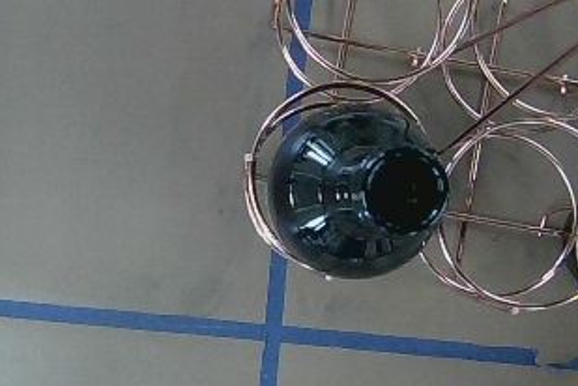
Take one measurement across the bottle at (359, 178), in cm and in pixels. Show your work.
Real span ~ 6.8 cm
Edge pixels: (328, 274), (382, 111)
Span in the image = sqrt((382 - 328)**2 + (274 - 111)**2) = 172 px
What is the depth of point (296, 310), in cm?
50.2
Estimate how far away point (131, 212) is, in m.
0.503
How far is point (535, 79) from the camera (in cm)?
50.0
